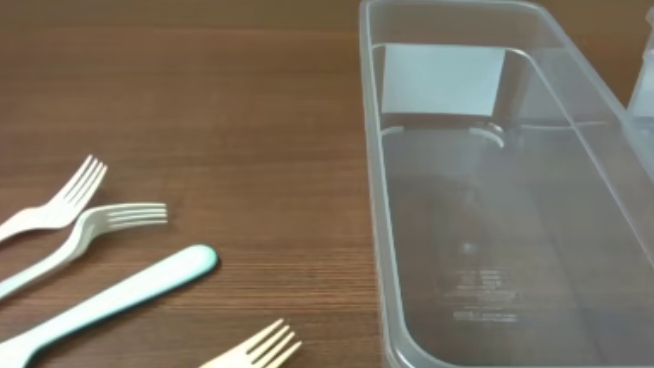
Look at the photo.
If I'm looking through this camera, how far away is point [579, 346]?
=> Roughly 27.6 centimetres.
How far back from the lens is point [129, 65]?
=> Close to 52.7 centimetres.
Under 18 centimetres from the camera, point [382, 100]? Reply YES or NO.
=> NO.
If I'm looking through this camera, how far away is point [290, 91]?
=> 49.4 centimetres.
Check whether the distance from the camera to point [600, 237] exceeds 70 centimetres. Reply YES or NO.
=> NO.
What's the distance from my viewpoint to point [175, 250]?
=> About 33.5 centimetres.
